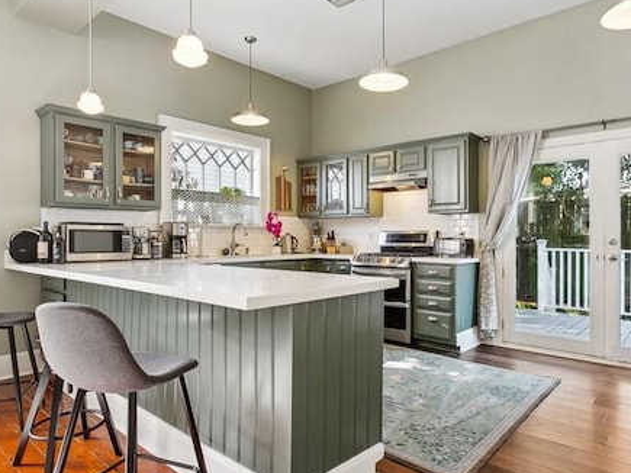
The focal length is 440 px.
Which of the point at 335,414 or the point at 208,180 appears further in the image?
the point at 208,180

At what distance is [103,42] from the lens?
165 inches

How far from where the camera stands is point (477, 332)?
4.62 meters

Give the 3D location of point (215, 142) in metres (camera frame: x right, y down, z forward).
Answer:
(-1.19, -1.12, 5.26)

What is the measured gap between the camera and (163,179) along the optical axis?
467 centimetres

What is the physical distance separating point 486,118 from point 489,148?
0.35 m

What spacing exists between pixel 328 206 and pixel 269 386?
413 centimetres

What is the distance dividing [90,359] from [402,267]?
11.5ft

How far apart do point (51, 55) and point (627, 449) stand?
505 cm

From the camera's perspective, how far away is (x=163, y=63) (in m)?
4.68

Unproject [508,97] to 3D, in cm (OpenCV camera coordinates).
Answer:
(201, -144, 447)

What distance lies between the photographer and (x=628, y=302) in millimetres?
3850

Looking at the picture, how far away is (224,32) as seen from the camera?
4641 mm

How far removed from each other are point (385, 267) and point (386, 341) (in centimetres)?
81

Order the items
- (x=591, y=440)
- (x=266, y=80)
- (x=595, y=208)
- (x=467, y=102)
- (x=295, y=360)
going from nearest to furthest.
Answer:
(x=295, y=360) < (x=591, y=440) < (x=595, y=208) < (x=467, y=102) < (x=266, y=80)

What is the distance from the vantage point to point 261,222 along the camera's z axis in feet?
18.7

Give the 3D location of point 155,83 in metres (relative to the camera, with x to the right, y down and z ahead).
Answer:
(-1.67, -1.61, 4.63)

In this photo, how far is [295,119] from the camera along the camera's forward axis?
6.17 m

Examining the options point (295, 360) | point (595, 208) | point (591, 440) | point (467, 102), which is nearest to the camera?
point (295, 360)

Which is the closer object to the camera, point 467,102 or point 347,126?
point 467,102

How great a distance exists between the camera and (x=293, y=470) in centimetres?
173

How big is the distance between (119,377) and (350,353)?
3.03 feet
